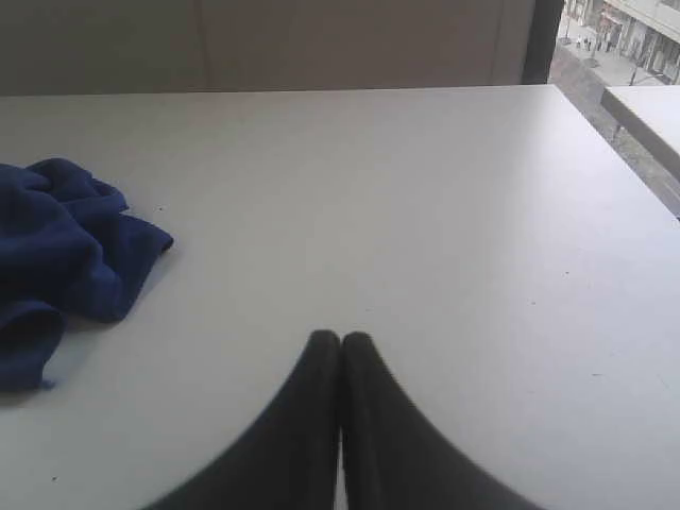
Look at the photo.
### Give me the depth of pixel column 256, row 290.
Pixel column 256, row 290 appears at a camera distance of 38.5cm.

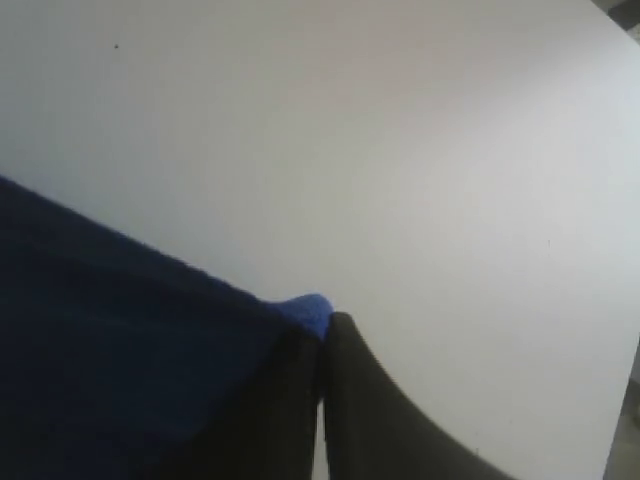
### Give me the depth of pixel column 429, row 248.
Pixel column 429, row 248 appears at a camera distance of 35.1cm.

